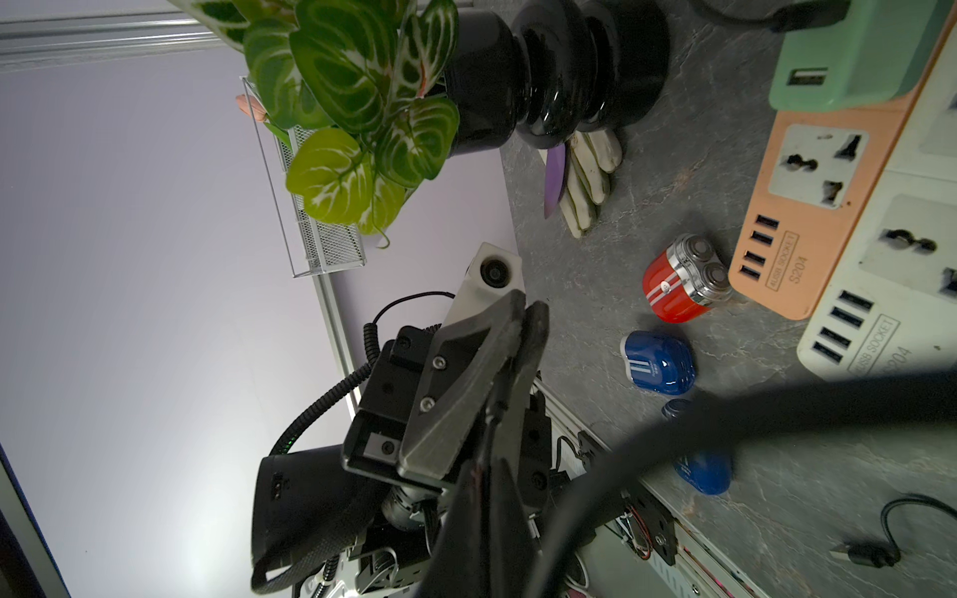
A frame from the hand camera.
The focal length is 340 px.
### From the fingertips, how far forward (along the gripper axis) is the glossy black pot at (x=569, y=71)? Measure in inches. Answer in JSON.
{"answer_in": 8.6}

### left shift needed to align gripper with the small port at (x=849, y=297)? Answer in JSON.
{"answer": false}

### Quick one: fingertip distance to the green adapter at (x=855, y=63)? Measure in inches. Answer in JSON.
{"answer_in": 7.1}

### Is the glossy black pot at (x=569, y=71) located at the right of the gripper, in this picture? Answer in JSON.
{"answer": true}

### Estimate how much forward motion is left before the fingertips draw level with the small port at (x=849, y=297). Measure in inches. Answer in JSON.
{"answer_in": 3.4}

